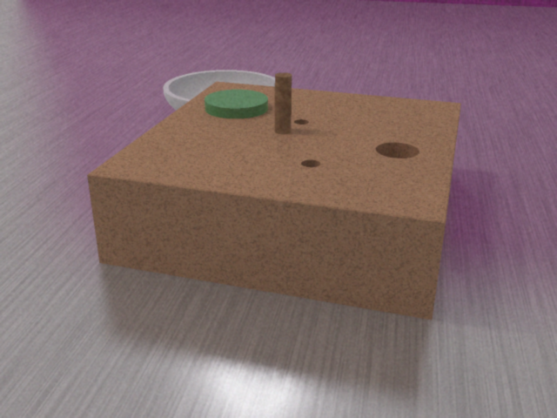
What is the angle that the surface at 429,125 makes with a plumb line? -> 90°
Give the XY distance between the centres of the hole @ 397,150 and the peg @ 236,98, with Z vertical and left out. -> 11.3 cm
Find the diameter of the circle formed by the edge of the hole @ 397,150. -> 2.3 cm
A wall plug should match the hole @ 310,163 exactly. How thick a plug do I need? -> 1.0 cm
